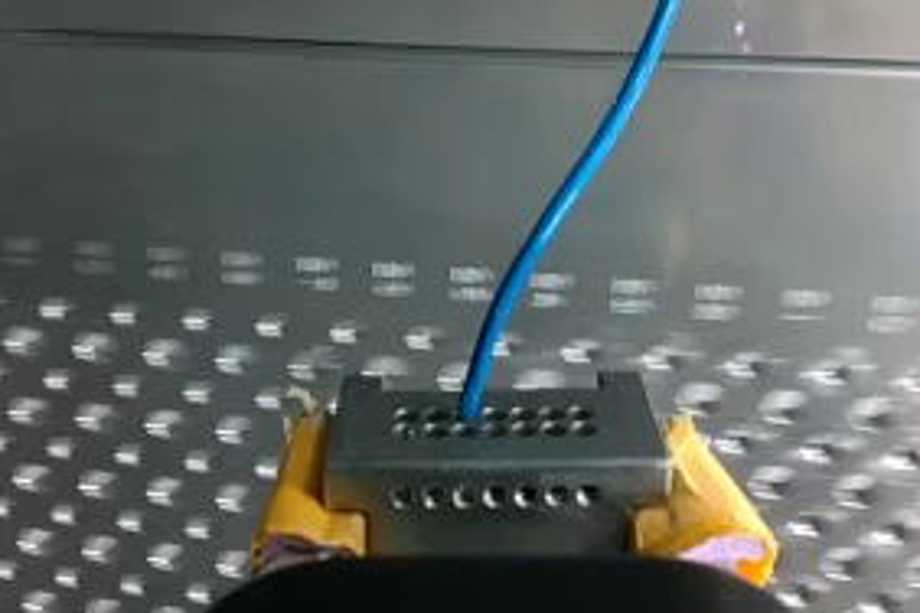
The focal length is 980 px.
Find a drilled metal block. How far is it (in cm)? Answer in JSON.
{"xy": [523, 480], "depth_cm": 11.9}
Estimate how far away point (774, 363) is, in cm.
23.7
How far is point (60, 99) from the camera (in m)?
0.25
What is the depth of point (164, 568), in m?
0.28
